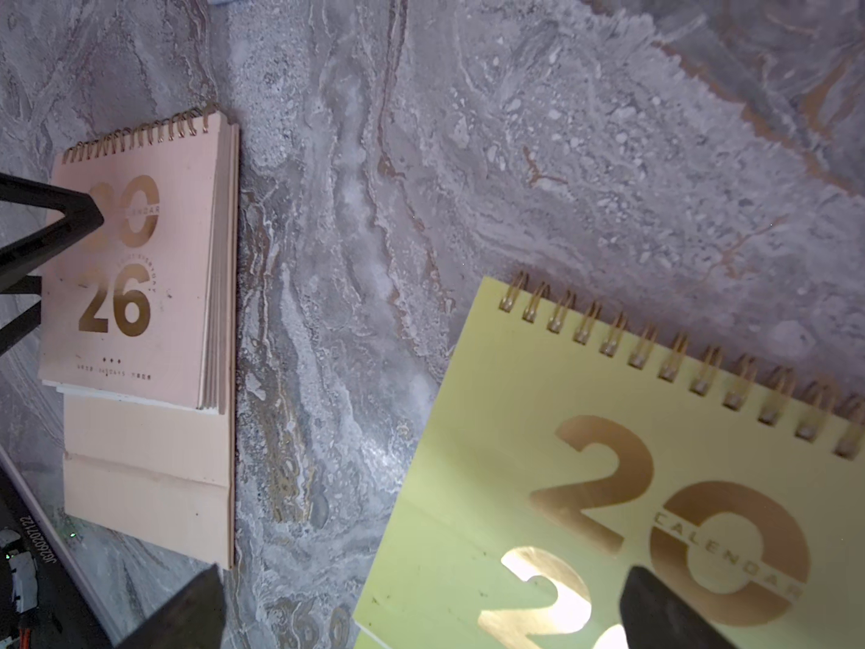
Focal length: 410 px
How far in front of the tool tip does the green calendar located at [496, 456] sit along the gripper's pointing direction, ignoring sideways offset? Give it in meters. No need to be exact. 0.05m
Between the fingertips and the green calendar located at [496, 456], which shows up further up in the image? the green calendar located at [496, 456]
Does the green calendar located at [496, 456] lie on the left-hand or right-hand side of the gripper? right
